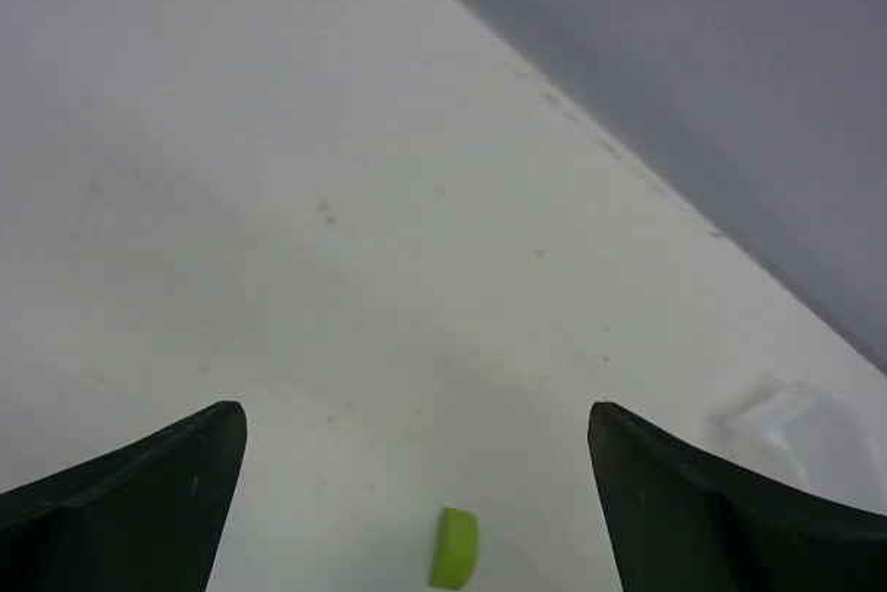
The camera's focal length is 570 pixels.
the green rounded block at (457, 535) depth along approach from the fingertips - 8.9 cm.
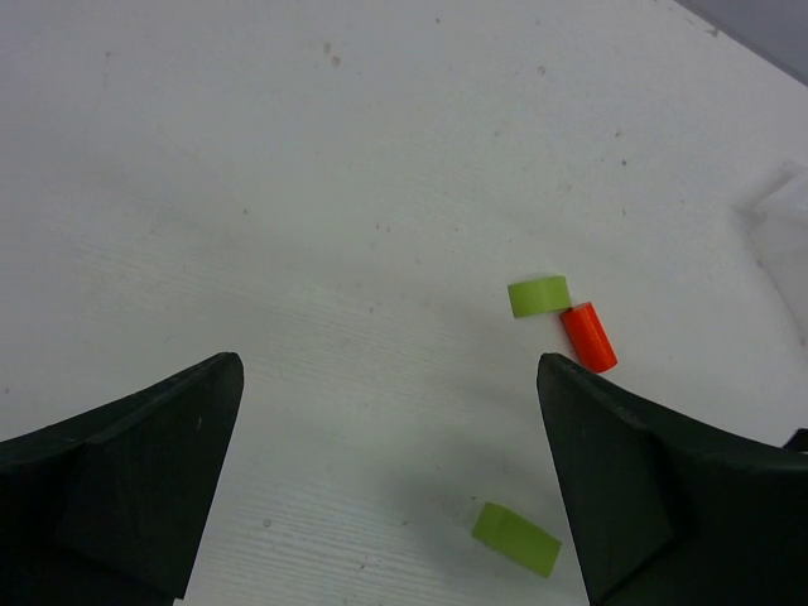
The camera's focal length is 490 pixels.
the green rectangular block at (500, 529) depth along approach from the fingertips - 2.1 cm.
